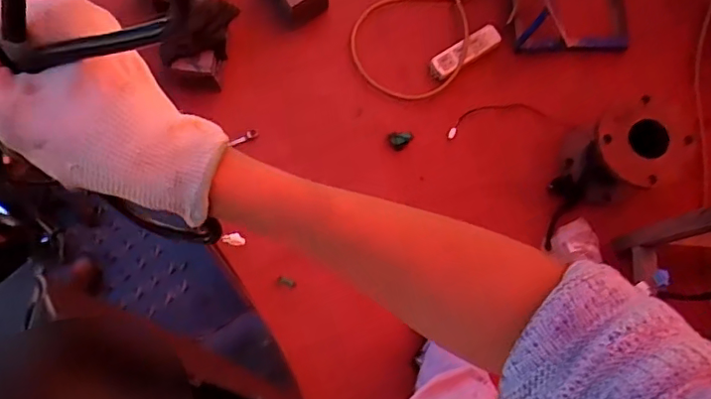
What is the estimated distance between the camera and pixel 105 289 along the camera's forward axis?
0.871 m

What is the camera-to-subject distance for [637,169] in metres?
1.112

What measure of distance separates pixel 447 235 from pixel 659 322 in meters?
0.094

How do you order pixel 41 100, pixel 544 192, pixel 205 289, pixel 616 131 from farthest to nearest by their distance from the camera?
pixel 544 192
pixel 616 131
pixel 205 289
pixel 41 100

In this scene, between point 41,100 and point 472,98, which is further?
point 472,98

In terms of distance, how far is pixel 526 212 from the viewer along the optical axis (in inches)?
50.02

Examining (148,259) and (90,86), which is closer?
(90,86)

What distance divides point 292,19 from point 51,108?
46.12 inches

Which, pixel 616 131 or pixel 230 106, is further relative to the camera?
pixel 230 106

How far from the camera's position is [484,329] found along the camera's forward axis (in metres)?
0.258

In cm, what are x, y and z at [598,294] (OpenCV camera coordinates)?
(10.6, 4.1, 24.5)

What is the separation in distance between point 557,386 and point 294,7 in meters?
1.205

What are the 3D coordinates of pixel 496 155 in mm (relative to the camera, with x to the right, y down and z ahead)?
(323, -102, 1294)

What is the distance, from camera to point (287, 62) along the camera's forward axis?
1.334m

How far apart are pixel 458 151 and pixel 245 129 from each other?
500mm

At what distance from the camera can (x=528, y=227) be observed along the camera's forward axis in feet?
4.164

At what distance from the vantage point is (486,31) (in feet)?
4.539

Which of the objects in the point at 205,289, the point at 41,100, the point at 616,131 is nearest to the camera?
the point at 41,100

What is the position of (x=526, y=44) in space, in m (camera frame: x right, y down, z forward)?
(0.424, -0.385, 1.394)

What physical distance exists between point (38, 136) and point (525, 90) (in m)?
1.209

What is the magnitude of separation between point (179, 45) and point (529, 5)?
84.1cm

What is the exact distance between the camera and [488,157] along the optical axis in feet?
4.264

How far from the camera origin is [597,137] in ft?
3.867
